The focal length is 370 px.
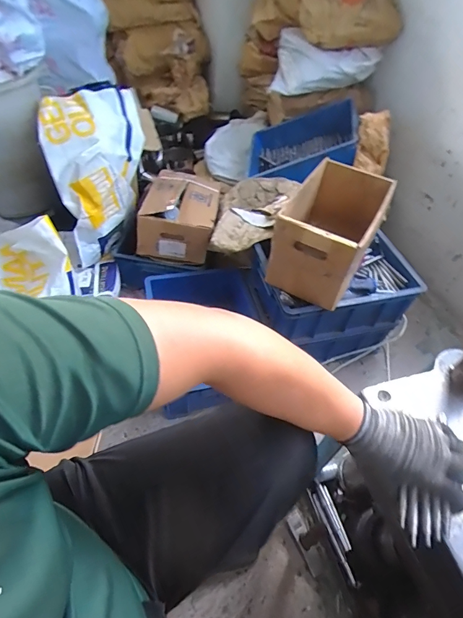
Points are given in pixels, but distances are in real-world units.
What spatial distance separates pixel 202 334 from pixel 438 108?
1.28 meters

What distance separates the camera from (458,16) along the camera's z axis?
1072 mm

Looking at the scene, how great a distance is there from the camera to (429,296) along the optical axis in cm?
130.9

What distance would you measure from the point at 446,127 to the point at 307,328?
832mm

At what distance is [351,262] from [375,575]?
0.61 metres

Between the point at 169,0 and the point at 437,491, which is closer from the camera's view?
the point at 437,491

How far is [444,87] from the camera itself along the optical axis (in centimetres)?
115.7

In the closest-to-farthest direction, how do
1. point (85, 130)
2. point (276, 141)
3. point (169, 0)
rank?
1. point (85, 130)
2. point (276, 141)
3. point (169, 0)

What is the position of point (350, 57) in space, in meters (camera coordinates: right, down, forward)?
(0.410, -0.868, 1.277)

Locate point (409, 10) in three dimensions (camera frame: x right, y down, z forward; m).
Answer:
(0.574, -0.964, 1.191)

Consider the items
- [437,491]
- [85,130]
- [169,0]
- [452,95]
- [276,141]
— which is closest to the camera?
[437,491]

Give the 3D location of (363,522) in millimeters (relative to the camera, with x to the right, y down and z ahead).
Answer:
(269, 438, 756)

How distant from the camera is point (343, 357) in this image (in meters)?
1.09

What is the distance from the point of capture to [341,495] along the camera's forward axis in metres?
0.83

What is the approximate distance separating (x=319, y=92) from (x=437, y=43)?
385 mm

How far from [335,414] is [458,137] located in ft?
3.70

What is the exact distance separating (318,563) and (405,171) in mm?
1244

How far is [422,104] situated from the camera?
1.22 metres

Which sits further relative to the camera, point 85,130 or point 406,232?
point 406,232

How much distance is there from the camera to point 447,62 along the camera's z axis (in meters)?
1.14

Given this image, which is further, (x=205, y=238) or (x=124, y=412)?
(x=205, y=238)

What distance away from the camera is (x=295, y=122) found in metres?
1.42

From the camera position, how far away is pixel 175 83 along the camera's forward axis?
1649mm
